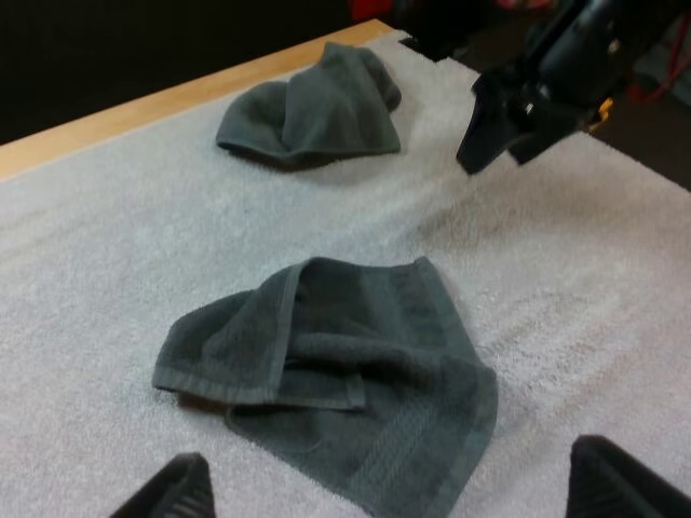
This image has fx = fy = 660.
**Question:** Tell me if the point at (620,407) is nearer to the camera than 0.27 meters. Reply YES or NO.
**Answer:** NO

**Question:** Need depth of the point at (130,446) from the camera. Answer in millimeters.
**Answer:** 431

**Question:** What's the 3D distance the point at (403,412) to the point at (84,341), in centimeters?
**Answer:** 23.7

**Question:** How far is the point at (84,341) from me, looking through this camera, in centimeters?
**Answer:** 48.4

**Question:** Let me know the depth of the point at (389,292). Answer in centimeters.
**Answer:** 53.1

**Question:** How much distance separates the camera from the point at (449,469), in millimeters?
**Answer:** 430

